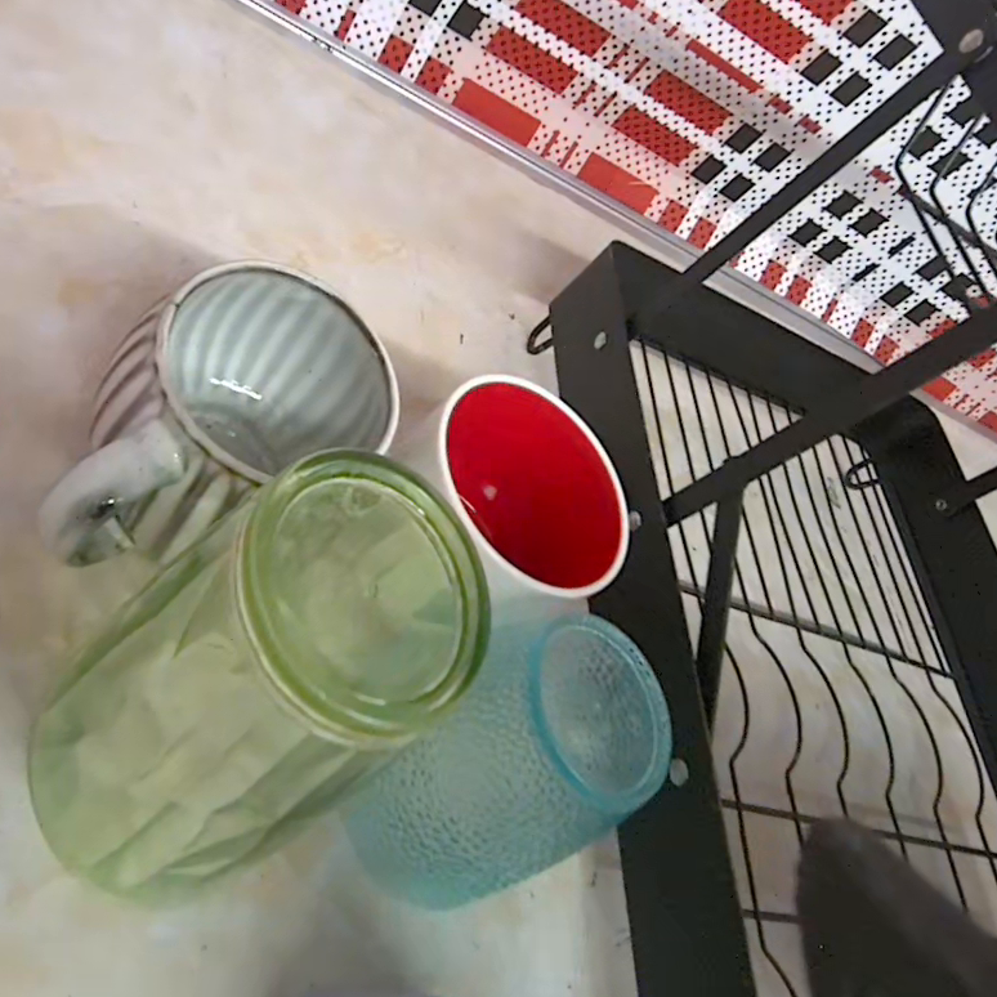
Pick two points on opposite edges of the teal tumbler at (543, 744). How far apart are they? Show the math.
Actual size ≈ 11.4 cm
Opposite edges: (394, 894), (638, 650)
Size in the image = √((638 − 394)² + (894 − 650)²) = 345 px
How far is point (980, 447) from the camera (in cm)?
76.8
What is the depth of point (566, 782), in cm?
24.1
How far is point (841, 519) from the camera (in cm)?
54.0
